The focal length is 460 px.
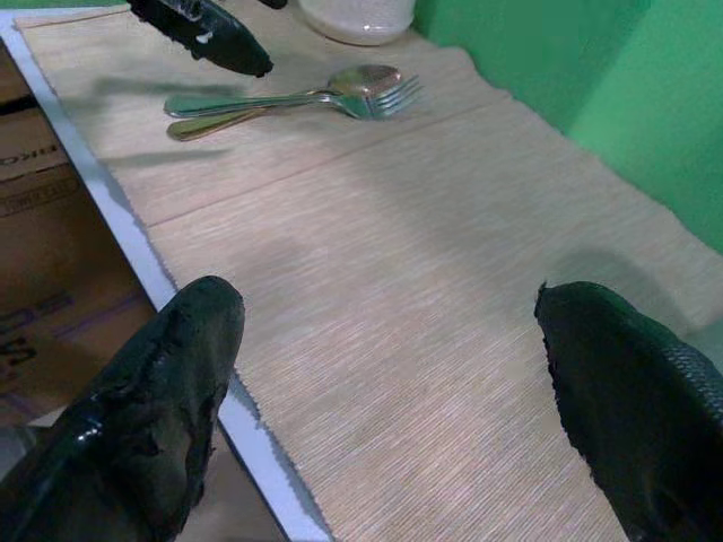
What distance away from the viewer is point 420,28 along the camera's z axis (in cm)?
45.2

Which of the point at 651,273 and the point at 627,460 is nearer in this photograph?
the point at 627,460

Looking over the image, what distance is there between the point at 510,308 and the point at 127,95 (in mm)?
296

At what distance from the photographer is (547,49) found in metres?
0.37

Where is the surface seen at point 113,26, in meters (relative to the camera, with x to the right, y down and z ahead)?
(-0.205, -0.197, 0.376)

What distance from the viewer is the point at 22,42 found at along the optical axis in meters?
0.35

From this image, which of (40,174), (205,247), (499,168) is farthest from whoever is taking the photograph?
(40,174)

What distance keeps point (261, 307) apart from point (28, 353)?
64.7 centimetres

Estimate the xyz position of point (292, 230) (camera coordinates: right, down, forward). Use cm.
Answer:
(-4.0, -2.0, 26.5)

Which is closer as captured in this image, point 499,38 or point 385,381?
point 385,381

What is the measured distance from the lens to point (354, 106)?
1.131 ft

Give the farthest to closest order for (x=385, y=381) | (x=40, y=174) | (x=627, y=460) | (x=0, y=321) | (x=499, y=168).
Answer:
1. (x=0, y=321)
2. (x=40, y=174)
3. (x=499, y=168)
4. (x=385, y=381)
5. (x=627, y=460)

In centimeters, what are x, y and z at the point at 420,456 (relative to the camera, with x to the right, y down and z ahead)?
(2.6, 8.3, 19.5)

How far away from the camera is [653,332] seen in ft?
0.23

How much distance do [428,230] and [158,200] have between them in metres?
0.16

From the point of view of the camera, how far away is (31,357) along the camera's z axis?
2.263 ft

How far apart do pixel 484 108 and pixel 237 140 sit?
208 millimetres

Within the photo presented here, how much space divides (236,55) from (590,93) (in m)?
0.27

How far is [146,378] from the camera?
0.06 meters

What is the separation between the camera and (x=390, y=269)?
0.846ft

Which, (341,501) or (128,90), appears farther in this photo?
(128,90)

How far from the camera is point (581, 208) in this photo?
0.32 meters

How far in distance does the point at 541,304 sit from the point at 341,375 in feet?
0.43
